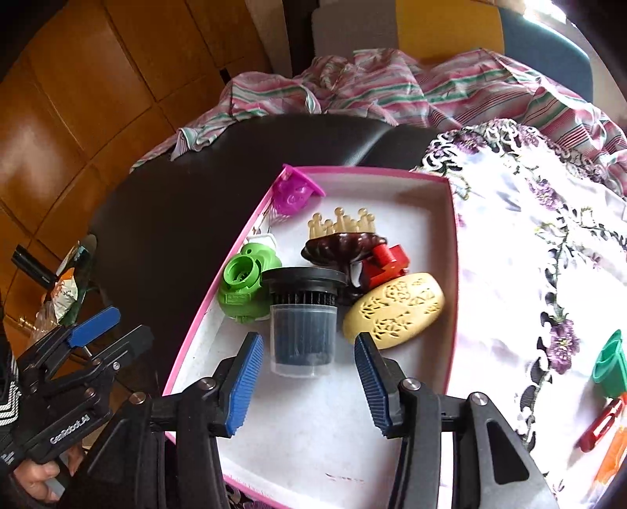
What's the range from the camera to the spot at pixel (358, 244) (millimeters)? 150 mm
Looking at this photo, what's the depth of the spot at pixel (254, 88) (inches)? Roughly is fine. 22 in
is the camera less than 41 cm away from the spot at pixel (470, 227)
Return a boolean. True
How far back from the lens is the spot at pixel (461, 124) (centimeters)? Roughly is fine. 37 cm
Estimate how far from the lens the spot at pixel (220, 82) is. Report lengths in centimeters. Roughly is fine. 87 cm
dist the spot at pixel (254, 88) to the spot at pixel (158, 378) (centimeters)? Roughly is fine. 76 cm
